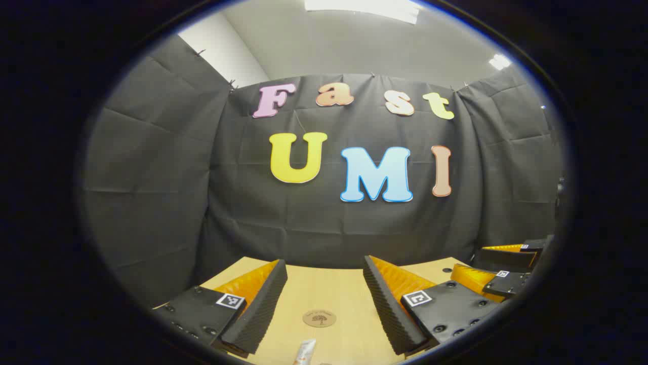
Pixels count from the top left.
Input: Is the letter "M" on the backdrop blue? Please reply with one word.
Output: Yes
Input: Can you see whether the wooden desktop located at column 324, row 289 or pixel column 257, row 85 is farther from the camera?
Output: pixel column 257, row 85
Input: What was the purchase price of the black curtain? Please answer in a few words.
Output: The photo cannot show that.
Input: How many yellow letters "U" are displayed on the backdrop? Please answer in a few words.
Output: One yellow letter.
